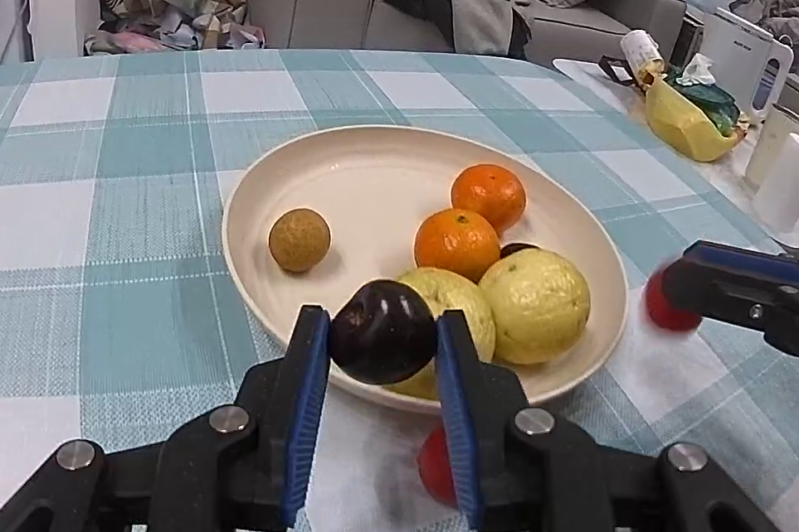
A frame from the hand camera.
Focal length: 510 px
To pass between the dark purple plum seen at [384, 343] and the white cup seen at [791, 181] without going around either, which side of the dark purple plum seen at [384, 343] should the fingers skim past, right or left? Right
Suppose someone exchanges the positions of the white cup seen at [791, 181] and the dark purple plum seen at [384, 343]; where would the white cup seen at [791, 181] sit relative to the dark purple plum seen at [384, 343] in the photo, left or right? Left
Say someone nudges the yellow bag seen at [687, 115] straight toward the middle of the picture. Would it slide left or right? Left
